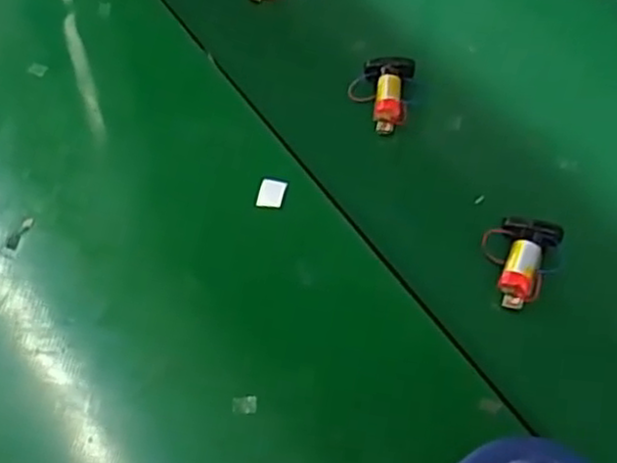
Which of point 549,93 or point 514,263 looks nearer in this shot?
point 514,263

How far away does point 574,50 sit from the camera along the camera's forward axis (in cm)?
49.6

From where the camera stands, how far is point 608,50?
49.4 cm

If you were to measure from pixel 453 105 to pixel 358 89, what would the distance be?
0.209 feet

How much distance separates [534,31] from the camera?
507mm

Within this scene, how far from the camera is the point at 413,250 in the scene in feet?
1.447

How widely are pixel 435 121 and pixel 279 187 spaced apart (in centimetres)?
11.4

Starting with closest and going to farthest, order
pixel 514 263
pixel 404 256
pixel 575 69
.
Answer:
pixel 514 263
pixel 404 256
pixel 575 69

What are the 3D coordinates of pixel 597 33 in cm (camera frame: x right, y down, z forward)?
(20.0, -13.7, 50.3)

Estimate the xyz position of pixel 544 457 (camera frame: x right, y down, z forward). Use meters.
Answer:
(0.104, 0.100, 0.320)

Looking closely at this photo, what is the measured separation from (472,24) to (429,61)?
0.044 m

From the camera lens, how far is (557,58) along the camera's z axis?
0.493m

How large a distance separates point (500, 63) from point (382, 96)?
93 millimetres

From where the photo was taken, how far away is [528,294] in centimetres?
39.6

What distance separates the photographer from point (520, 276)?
1.294ft

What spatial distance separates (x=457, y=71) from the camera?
496 mm

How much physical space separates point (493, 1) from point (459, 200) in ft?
0.561

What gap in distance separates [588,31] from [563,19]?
0.019m

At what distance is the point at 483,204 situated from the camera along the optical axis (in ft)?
1.439

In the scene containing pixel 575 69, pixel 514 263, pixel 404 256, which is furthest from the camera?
pixel 575 69

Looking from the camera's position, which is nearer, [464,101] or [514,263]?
[514,263]

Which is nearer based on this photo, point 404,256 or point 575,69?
point 404,256

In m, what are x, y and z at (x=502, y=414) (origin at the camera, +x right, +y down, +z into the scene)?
(0.098, 0.092, 0.366)
